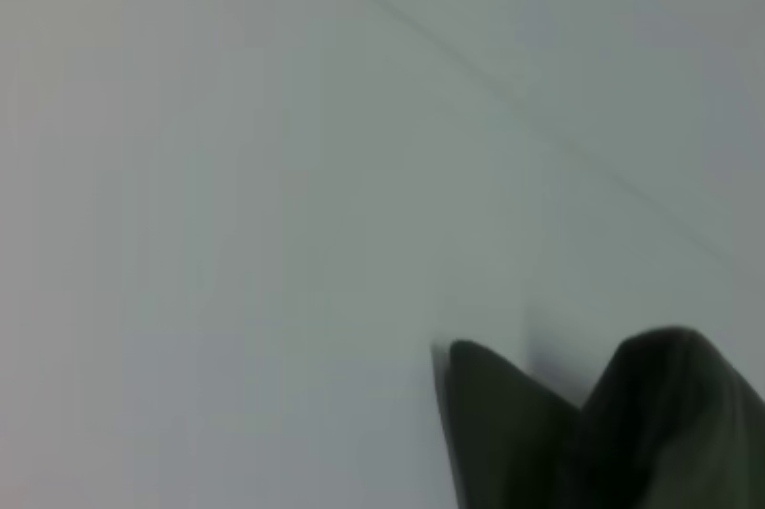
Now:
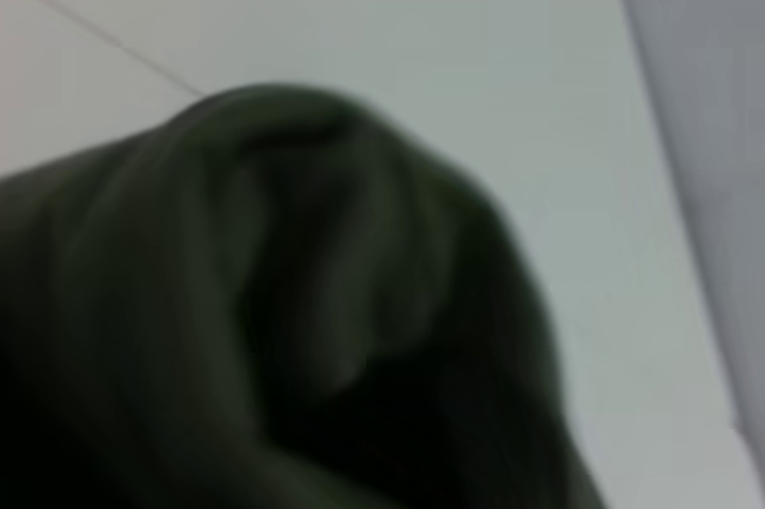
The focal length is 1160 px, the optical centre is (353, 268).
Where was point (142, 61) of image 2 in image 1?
out of view
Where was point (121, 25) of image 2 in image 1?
out of view
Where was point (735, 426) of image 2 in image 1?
out of view
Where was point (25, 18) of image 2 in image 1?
[763, 304]
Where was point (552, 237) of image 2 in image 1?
out of view
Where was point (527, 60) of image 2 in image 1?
out of view
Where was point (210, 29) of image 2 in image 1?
out of view
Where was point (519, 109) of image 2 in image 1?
out of view
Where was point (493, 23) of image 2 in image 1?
out of view
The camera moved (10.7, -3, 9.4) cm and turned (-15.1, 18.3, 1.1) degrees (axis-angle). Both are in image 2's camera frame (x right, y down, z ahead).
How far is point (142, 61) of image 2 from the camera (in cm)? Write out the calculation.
Match in image 1: out of view, so can't triangulate
Estimated depth: about 39.9 cm
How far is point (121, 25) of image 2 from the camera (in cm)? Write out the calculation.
Match in image 1: out of view, so can't triangulate
Estimated depth: about 39.4 cm
